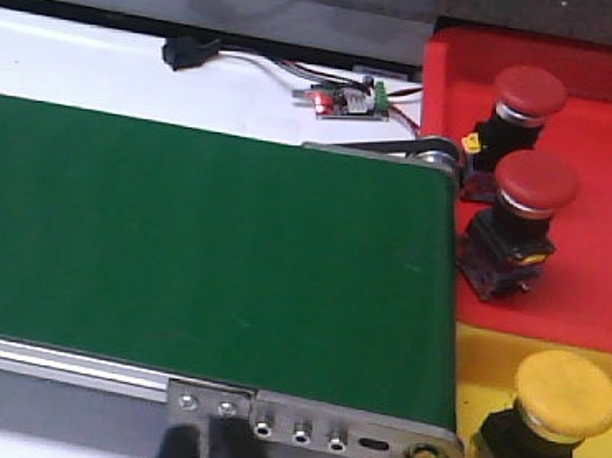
What vertical direction in the picture is the yellow button @ <566, 394> from the red button @ <526, 88>, up or down?
Answer:
Down
Does the red button @ <526, 88> measure under 0.02 m across?
Answer:
No
Which lateral direction should the red button @ <526, 88> be displaced in so that it is horizontally centred in the frame, the camera remaining stationary?
Answer:
Left
